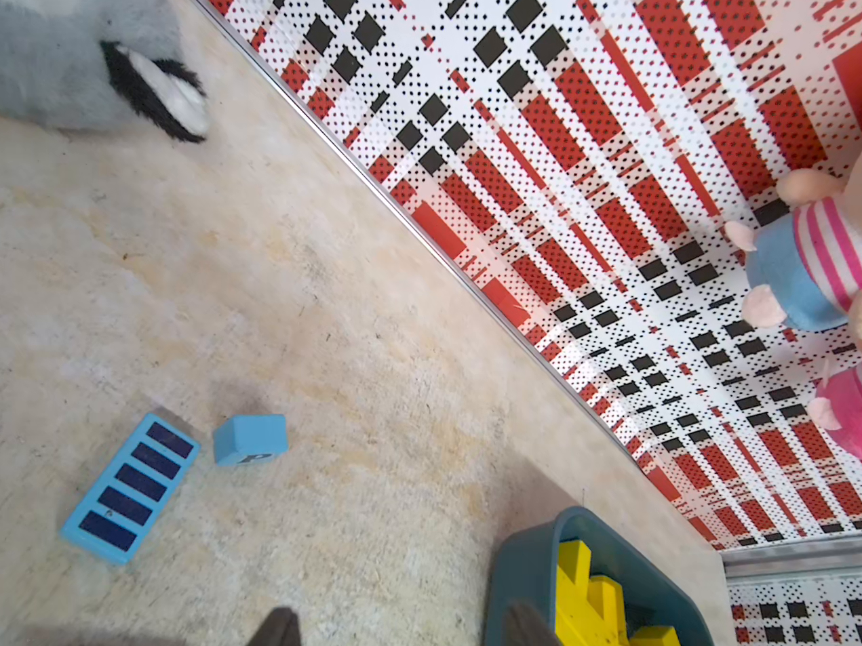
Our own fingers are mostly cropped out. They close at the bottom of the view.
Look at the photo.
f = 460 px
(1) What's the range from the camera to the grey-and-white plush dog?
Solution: 19.2 cm
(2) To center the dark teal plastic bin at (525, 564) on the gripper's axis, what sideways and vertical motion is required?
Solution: Right 8.8 cm, down 17.0 cm
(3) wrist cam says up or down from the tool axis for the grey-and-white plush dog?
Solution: Up
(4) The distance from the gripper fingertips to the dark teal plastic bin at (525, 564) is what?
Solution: 25.3 cm
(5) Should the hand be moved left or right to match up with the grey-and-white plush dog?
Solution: Left
